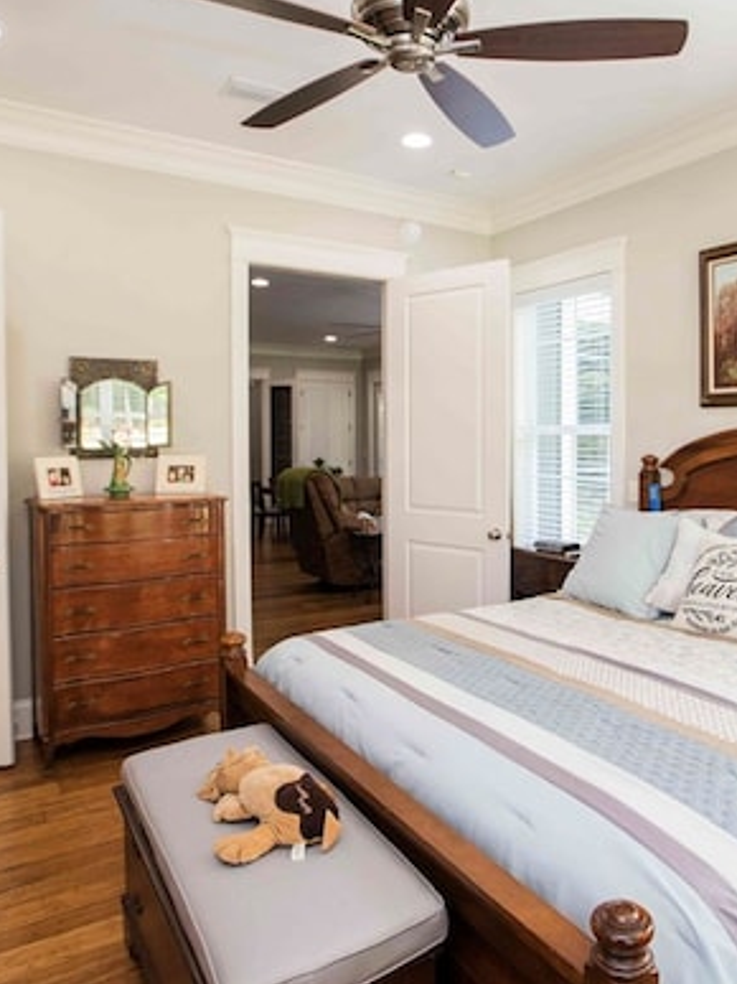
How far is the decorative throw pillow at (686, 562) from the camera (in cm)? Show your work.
Edges: (702, 523), (651, 606)
Actual size ~ 37.4 cm
Apparent size = sqrt((702 - 651)**2 + (606 - 523)**2) = 97 px
Focal length ~ 750 px
Distance = focal length * actual size / apparent size = 750 * 37.4 / 97 = 289.2 cm
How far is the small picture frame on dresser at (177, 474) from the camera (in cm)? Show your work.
Edges: (155, 474), (205, 474)
Actual size ~ 25.4 cm
Apparent size = 205 - 155 = 50 px
Distance = focal length * actual size / apparent size = 750 * 25.4 / 50 = 381.0 cm
